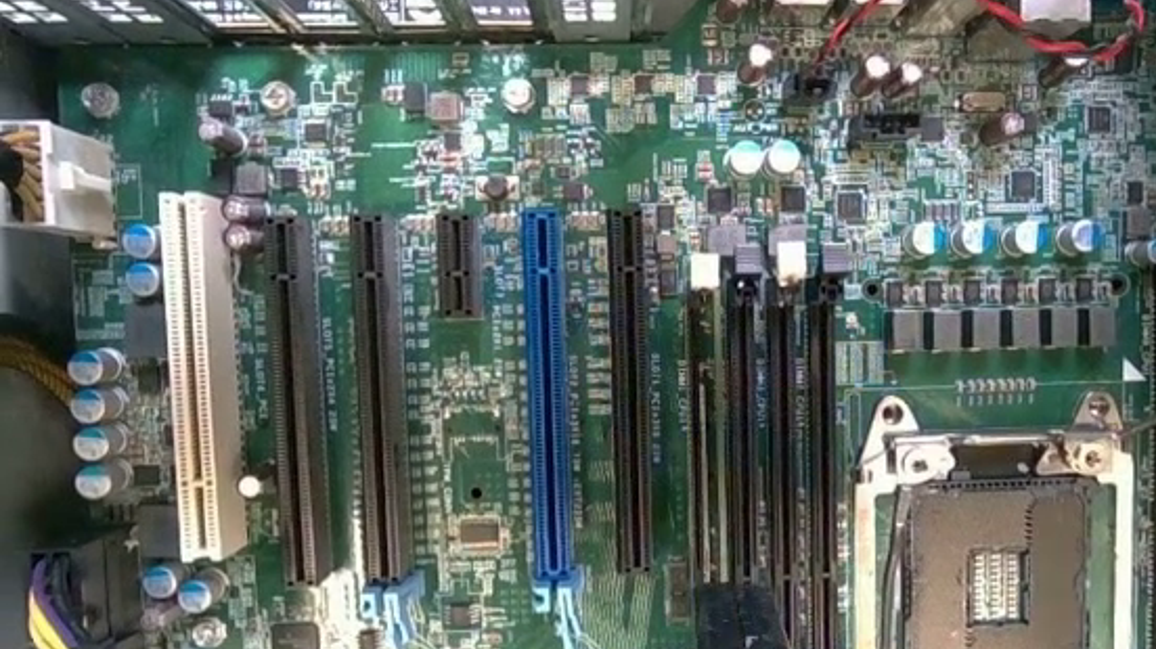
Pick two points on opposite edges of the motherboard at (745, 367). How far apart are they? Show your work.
Real span ≈ 26.8 cm
Edge pixels: (118, 419), (1154, 334)
Span in the image = sqrt((1154 - 118)^2 + (419 - 334)^2) = 1039 px
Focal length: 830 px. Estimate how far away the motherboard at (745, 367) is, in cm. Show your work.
Depth = focal length * real span / span in the image = 830 * 26.8 / 1039 = 21.4 cm
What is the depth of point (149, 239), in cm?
19.4
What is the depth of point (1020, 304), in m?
0.216
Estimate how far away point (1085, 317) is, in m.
0.212
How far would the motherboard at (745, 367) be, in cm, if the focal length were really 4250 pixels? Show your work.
Depth = focal length * real span / span in the image = 4250 * 26.8 / 1039 = 109.6 cm
